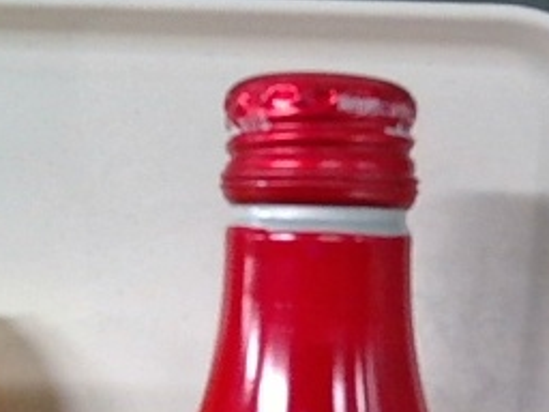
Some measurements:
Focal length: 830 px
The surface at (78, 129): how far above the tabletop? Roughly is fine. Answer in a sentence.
Relative to the tabletop, the height of the surface at (78, 129) is 0mm.
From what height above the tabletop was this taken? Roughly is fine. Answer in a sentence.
The lens's height over the tabletop is 184mm.
